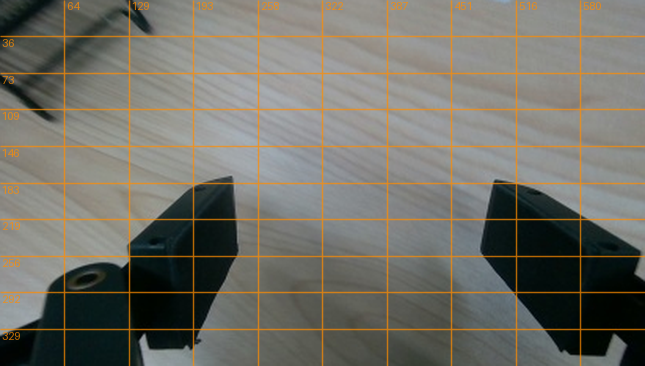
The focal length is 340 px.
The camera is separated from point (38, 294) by 121 mm.
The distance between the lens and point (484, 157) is 138 mm.
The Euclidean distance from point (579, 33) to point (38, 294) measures 258 mm.
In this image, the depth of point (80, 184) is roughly 139 mm.
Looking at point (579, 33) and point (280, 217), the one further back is point (579, 33).
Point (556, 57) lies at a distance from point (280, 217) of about 149 mm.
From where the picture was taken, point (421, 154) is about 140 mm away.
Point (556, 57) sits 159 mm from the camera.
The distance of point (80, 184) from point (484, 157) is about 166 mm.
